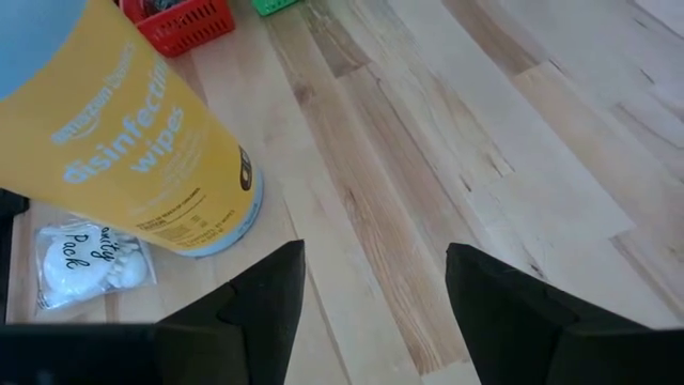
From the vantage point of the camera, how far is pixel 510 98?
0.956ft

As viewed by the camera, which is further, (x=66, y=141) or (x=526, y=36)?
(x=526, y=36)

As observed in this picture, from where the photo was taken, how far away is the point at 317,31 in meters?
0.374

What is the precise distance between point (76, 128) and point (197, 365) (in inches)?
6.01

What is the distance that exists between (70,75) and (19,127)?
2.8 centimetres

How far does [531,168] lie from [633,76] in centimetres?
11.6

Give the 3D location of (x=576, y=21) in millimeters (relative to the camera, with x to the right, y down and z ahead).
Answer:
(210, -154, 308)

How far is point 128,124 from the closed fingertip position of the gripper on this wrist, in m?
0.139

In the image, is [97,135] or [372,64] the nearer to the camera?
[97,135]

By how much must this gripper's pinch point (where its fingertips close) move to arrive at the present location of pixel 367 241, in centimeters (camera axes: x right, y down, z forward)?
(0.9, 1.8, 16.0)

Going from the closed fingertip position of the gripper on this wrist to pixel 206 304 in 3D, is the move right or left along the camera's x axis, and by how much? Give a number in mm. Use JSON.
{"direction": "left", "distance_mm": 36}

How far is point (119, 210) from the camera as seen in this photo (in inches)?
7.87

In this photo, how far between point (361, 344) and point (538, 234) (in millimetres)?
146

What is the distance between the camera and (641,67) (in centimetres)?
27.7

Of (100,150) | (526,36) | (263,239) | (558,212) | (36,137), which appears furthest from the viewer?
(526,36)

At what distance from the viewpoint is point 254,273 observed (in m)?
0.080

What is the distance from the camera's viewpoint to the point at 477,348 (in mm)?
85

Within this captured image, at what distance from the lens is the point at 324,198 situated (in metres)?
0.292

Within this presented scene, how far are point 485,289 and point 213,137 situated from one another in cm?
20.2

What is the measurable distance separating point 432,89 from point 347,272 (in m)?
0.178

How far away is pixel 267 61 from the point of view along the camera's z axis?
373 millimetres

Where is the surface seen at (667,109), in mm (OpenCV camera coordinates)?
(245, -63, 259)

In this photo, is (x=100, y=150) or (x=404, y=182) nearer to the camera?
(x=100, y=150)

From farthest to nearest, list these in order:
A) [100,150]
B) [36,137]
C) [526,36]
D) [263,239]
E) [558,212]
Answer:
[526,36], [263,239], [558,212], [100,150], [36,137]

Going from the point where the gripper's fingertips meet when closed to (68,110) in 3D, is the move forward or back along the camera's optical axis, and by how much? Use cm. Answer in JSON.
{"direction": "forward", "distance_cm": 3.5}

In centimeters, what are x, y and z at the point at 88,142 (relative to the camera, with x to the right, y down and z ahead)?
(-11.6, -2.3, 15.7)

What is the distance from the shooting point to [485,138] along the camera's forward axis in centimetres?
28.2
